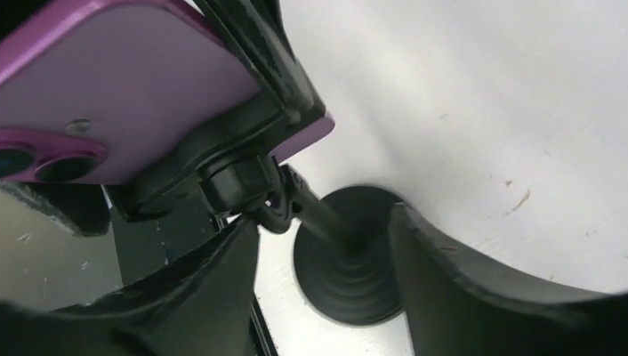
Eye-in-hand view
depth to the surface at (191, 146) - 12.5 centimetres
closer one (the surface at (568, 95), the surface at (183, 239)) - The surface at (568, 95)
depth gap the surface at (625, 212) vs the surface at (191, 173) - 11.9 centimetres
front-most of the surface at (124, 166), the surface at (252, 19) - The surface at (252, 19)
